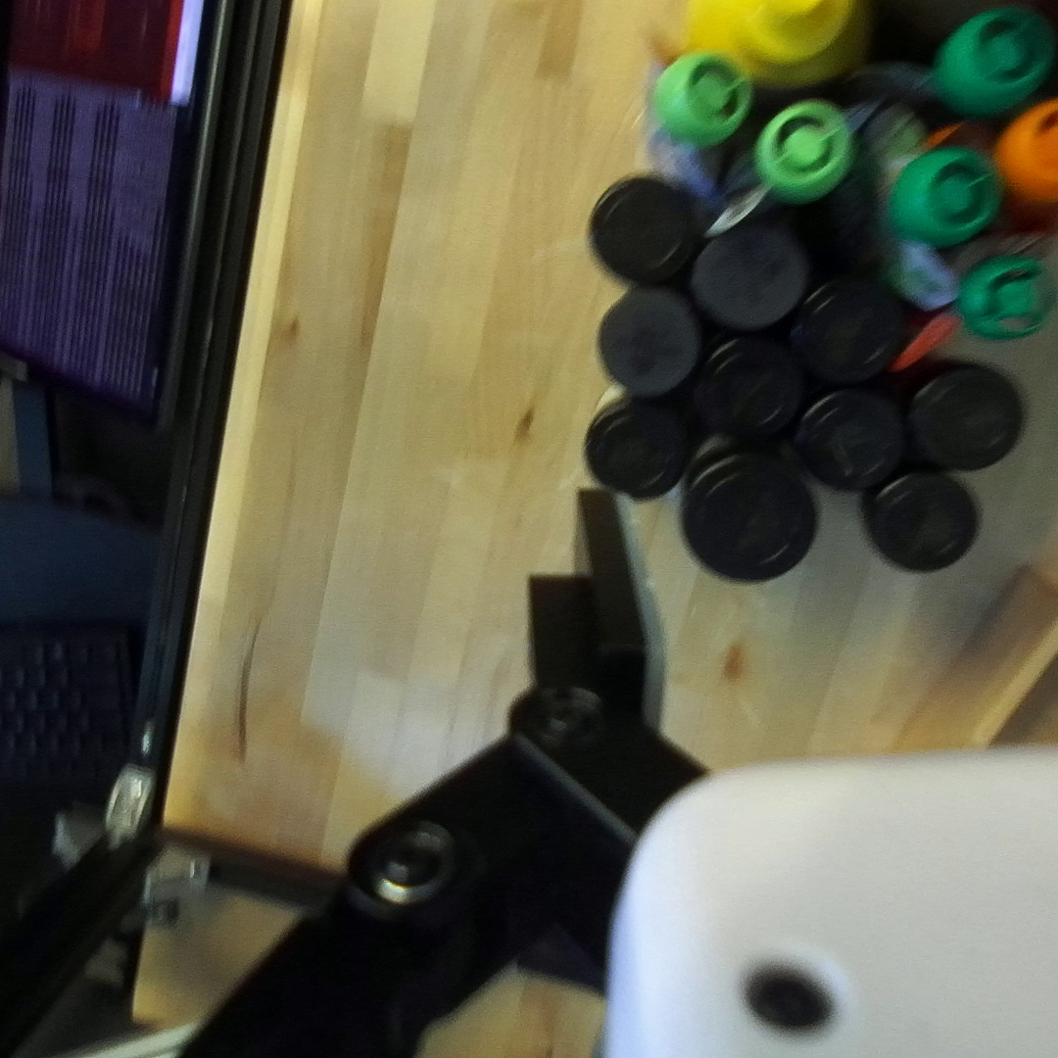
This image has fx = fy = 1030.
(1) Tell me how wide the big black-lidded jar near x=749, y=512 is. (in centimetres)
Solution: 5.5 centimeters
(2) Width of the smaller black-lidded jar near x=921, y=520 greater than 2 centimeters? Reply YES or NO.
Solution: YES
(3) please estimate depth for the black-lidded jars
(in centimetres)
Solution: 42.2 centimeters
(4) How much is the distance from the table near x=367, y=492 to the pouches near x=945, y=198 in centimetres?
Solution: 32.8 centimeters
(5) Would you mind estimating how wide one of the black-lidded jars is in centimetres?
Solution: 4.4 centimeters
